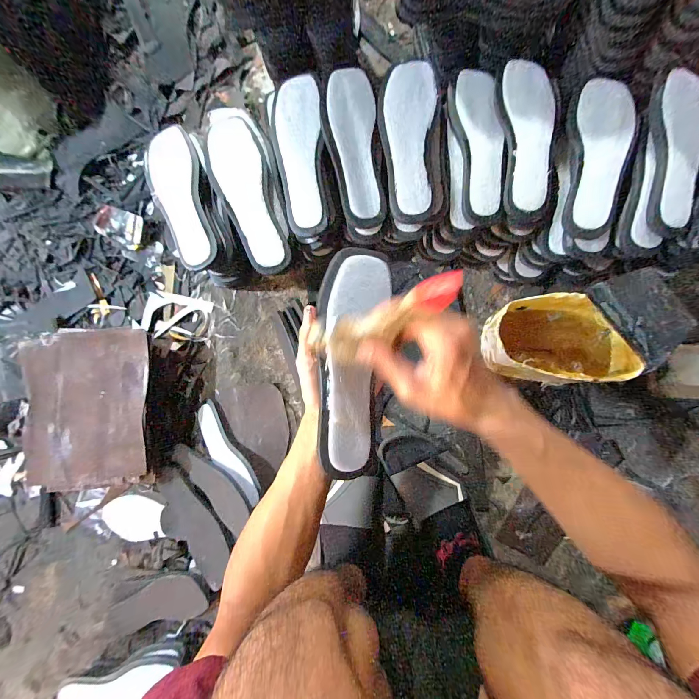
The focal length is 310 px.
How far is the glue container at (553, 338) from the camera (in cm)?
50.2
